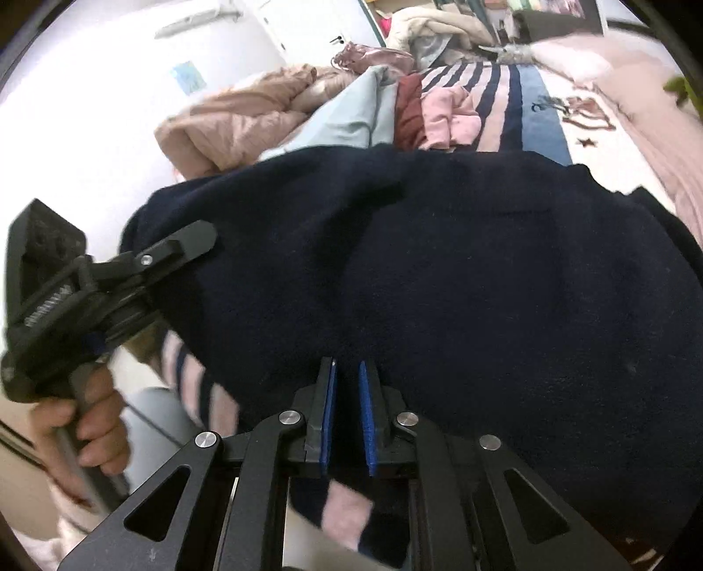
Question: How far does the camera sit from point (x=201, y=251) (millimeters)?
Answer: Roughly 128 millimeters

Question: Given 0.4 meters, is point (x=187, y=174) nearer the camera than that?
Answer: No

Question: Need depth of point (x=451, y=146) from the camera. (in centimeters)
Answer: Roughly 30.4 centimeters

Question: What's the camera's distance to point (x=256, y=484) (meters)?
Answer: Roughly 0.051 meters

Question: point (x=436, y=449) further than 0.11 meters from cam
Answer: No

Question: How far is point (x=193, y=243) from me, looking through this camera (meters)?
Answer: Roughly 0.122 meters

